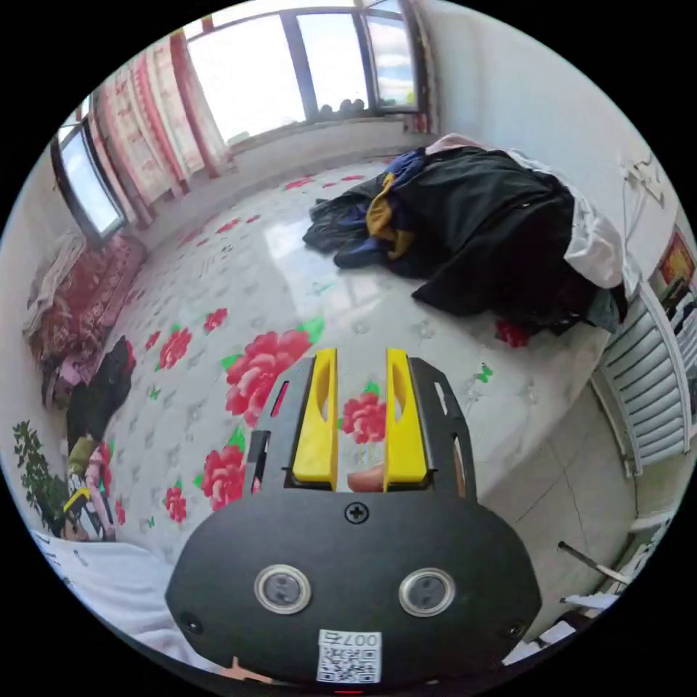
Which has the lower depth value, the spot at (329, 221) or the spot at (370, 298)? the spot at (370, 298)
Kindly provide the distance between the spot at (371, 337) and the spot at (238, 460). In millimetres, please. about 301mm
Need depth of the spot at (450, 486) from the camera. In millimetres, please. about 53mm
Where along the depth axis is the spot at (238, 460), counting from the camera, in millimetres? about 274mm
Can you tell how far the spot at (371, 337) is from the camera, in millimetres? about 346mm
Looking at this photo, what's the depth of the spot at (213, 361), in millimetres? about 381mm
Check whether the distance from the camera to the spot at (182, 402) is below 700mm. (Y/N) Y
